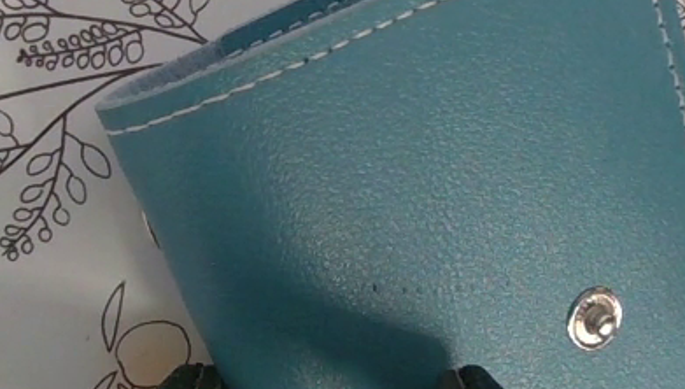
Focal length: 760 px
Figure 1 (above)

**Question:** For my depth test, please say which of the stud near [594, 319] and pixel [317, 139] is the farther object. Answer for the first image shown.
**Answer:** Of the pair the stud near [594, 319] and pixel [317, 139], the one farther out is the stud near [594, 319].

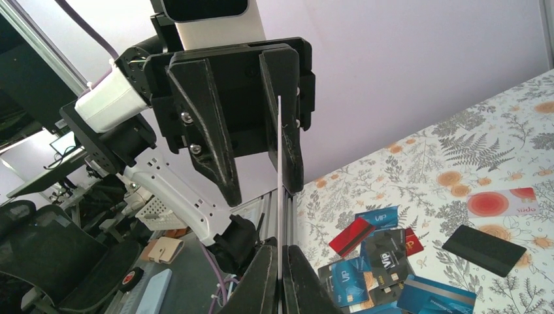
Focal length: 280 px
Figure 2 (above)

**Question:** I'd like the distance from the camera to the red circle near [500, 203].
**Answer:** The distance from the camera to the red circle near [500, 203] is 431 millimetres.

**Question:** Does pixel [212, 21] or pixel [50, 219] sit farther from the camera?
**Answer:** Between pixel [50, 219] and pixel [212, 21], the one that lies farther from the camera is pixel [50, 219].

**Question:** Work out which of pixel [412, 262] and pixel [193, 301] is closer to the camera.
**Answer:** Checking pixel [412, 262] against pixel [193, 301], the one with less depth is pixel [412, 262].

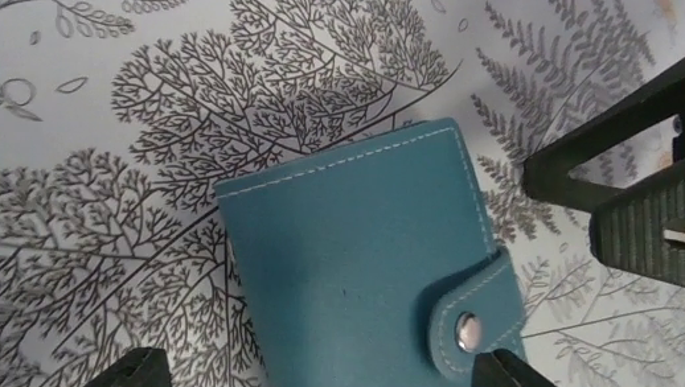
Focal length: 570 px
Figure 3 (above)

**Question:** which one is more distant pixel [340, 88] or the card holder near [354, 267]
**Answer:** Given pixel [340, 88] and the card holder near [354, 267], the farther one from the lens is pixel [340, 88].

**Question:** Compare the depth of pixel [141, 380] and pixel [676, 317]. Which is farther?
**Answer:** Between pixel [141, 380] and pixel [676, 317], the greater distance from the camera belongs to pixel [676, 317].

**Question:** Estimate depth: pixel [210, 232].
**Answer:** By my estimate, pixel [210, 232] is 134 millimetres from the camera.

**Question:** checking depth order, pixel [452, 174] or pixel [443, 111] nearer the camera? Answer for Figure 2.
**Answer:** For pixel [452, 174] versus pixel [443, 111], closer to the camera is pixel [452, 174].

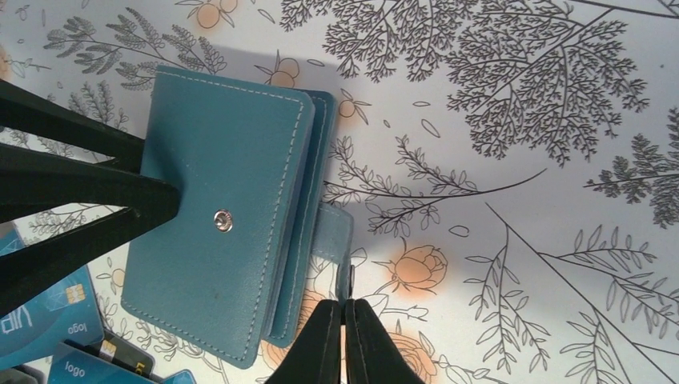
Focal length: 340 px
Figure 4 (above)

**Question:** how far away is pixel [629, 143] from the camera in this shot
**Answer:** Pixel [629, 143] has a depth from the camera of 110 millimetres.

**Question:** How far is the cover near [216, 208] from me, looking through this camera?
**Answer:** The distance from the camera to the cover near [216, 208] is 129 millimetres.

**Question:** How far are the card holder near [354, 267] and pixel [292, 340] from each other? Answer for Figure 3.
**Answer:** A string stretched from the card holder near [354, 267] to pixel [292, 340] would measure 21 millimetres.

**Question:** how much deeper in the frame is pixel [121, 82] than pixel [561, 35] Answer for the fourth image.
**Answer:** The distance from the camera to pixel [121, 82] exceeds that to pixel [561, 35] by 49 millimetres.

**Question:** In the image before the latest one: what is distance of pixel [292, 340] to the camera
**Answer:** The photo places pixel [292, 340] at a depth of 124 millimetres.

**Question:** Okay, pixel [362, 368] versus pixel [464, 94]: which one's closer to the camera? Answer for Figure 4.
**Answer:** Of pixel [362, 368] and pixel [464, 94], nearest the camera position is pixel [362, 368].

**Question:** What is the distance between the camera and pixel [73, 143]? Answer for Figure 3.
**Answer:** The camera is separated from pixel [73, 143] by 118 millimetres.

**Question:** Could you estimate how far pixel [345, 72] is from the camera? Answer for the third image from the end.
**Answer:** In camera coordinates, pixel [345, 72] has a depth of 674 millimetres.

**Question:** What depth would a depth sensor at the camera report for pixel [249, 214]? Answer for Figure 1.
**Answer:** The photo places pixel [249, 214] at a depth of 83 millimetres.

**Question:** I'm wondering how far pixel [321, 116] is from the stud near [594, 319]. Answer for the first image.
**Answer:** In the real scene, the stud near [594, 319] and pixel [321, 116] are separated by 50 millimetres, point to point.

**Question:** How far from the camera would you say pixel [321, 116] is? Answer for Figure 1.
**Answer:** The camera depth at pixel [321, 116] is 83 millimetres.

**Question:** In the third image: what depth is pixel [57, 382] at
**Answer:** The camera is separated from pixel [57, 382] by 111 millimetres.

